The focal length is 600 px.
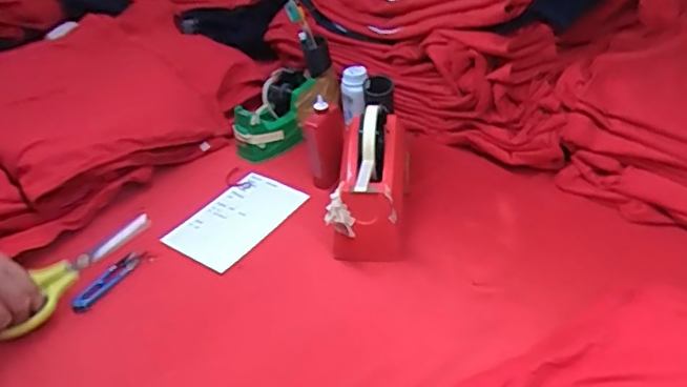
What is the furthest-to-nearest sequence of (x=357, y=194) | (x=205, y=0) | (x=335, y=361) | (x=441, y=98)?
(x=205, y=0) > (x=441, y=98) > (x=357, y=194) > (x=335, y=361)

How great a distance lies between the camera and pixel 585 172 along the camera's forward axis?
0.73 m

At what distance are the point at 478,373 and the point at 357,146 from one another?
0.30 m

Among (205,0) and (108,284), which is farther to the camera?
(205,0)

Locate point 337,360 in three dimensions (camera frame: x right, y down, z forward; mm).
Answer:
(-5, 157, 564)

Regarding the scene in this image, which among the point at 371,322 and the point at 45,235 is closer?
the point at 371,322

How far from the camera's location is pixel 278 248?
27.89 inches

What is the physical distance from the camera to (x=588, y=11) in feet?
2.68

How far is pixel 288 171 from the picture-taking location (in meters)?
0.83

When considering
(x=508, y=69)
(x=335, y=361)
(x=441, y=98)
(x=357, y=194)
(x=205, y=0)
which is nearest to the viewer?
(x=335, y=361)

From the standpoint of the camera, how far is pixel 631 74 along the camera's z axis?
0.70 meters

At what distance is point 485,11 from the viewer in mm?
728

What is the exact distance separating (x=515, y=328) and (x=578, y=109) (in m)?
0.28

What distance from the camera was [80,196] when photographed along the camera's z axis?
2.472 ft

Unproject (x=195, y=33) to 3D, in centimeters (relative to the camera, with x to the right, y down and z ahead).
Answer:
(-26.6, -28.9, 107.9)

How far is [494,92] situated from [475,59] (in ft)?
0.15

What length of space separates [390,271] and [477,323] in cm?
11.3

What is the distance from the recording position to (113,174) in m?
0.78

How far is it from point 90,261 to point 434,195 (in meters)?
0.42

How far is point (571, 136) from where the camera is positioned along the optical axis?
714mm

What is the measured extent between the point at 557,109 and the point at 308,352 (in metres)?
0.41

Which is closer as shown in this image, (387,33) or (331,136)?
(331,136)

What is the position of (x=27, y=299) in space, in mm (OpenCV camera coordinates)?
(-314, 105, 596)
